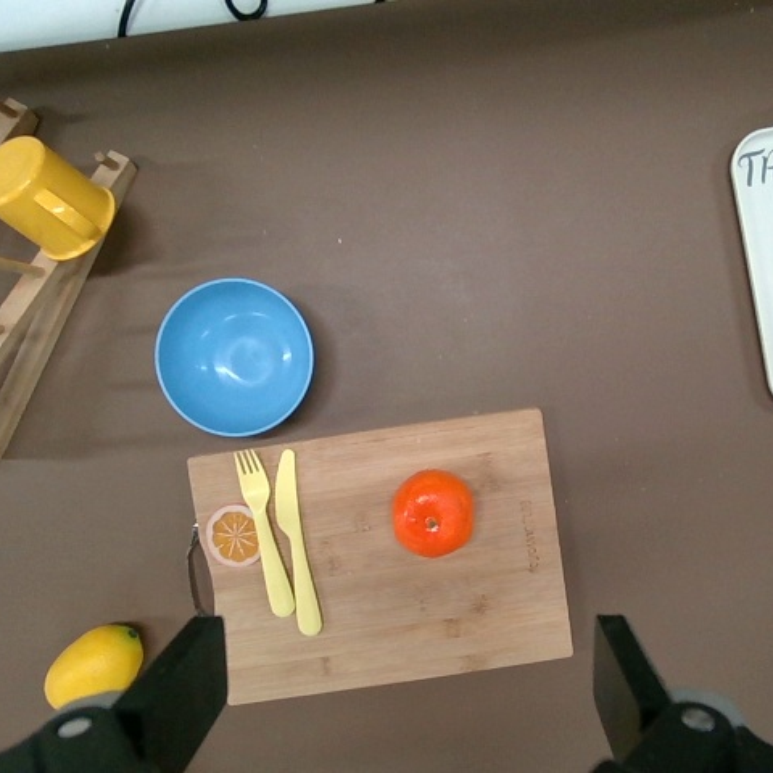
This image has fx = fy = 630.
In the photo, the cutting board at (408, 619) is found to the left of the gripper.
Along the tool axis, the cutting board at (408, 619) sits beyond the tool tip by 402 mm.
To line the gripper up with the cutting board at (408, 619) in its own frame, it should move 31 mm left and 184 mm down.
